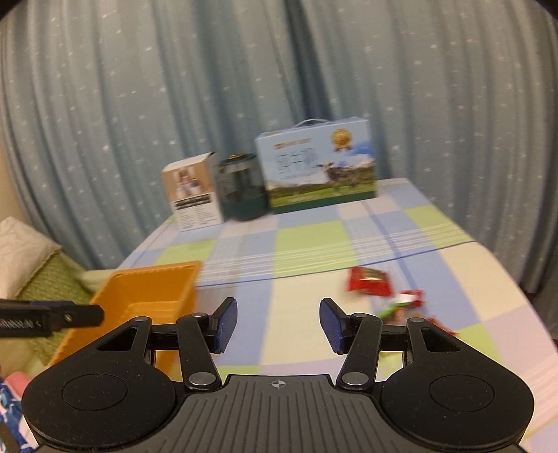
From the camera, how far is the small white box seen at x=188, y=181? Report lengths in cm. around 65 cm
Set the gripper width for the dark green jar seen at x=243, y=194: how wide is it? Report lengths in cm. around 12 cm
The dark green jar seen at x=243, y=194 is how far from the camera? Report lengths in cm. around 66 cm
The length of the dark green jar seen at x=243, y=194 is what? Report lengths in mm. around 175 mm
